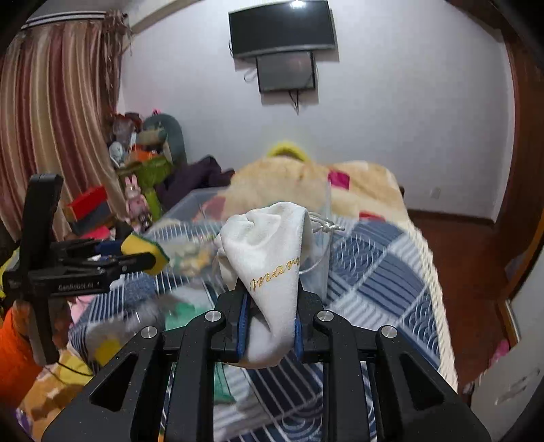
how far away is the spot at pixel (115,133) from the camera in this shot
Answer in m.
About 1.51 m
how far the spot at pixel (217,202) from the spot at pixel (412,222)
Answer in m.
About 1.69 m
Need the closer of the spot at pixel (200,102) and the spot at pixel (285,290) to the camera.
The spot at pixel (285,290)
